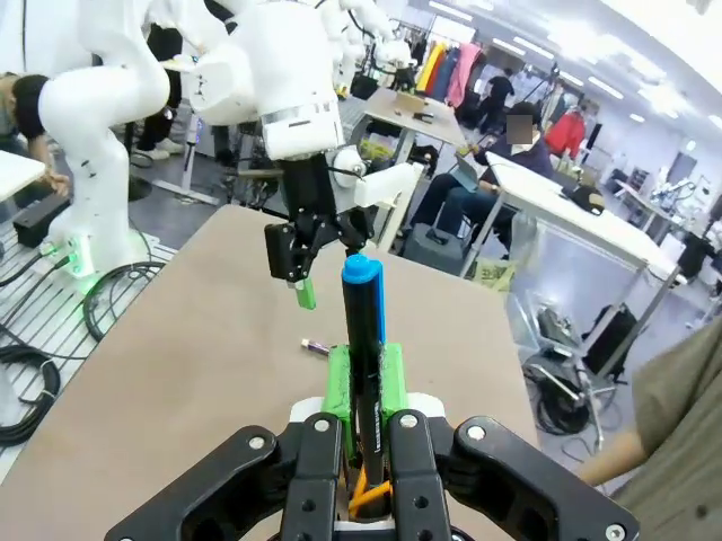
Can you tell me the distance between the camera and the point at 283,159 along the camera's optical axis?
383 mm

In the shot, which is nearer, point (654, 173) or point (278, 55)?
point (278, 55)

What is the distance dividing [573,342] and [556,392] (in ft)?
1.447

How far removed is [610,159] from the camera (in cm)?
468.9

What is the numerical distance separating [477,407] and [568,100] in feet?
17.484

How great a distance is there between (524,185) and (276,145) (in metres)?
1.660

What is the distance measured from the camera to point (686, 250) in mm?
3528

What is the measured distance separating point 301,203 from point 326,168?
0.045m

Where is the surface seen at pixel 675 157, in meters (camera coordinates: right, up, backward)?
(4.376, 1.725, -4.344)

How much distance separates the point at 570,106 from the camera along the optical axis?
453.3cm

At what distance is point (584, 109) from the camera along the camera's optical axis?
4492 mm

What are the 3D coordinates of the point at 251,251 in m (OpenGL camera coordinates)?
(-0.186, 0.048, -0.668)

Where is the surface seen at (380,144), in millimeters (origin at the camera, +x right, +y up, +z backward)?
(190, 1387, -4033)

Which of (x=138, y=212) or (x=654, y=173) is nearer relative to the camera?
(x=138, y=212)

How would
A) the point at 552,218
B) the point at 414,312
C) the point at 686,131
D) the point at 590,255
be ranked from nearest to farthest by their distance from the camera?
the point at 414,312, the point at 552,218, the point at 590,255, the point at 686,131

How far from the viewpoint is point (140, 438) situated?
351 millimetres

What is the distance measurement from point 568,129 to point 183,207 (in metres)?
4.400

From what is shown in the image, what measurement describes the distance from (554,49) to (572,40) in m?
0.282

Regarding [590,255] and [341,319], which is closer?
[341,319]

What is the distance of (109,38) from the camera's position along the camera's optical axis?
479 millimetres

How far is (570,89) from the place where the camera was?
442.1 centimetres

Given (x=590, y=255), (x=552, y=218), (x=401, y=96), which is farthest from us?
(x=590, y=255)

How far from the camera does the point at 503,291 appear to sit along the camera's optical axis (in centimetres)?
230.1
